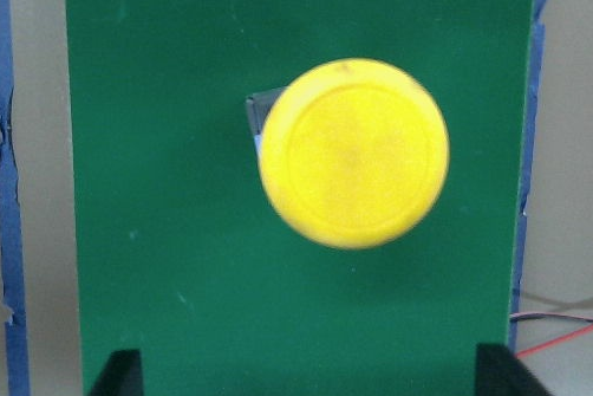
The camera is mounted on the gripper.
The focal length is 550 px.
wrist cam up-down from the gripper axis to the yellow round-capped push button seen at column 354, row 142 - 2.6 inches up.
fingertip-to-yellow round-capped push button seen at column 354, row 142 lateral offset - 0.3 inches right.
